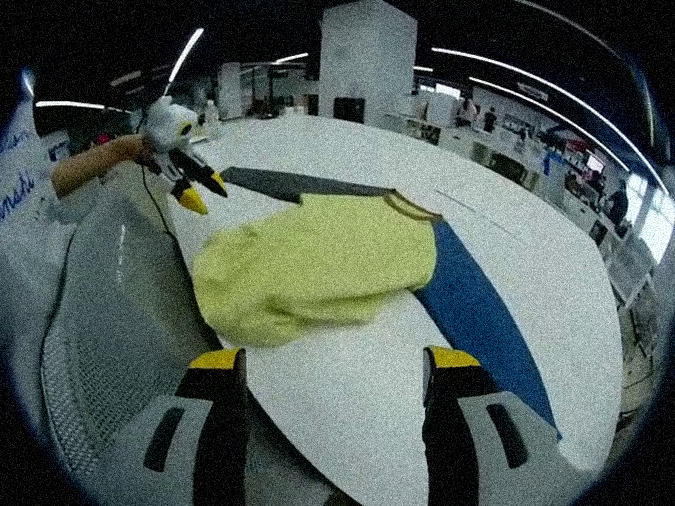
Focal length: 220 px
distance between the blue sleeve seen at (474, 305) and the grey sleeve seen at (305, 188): 401 mm
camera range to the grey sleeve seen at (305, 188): 478 mm
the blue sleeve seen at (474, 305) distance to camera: 256 mm
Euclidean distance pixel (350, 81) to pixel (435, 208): 2931 mm
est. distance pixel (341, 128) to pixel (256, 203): 901 mm
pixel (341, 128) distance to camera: 1083 mm
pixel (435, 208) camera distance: 457 mm
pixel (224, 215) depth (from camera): 391 mm
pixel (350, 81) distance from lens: 2363 mm
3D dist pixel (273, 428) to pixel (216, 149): 972 mm
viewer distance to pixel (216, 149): 774 mm
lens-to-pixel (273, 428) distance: 151 mm
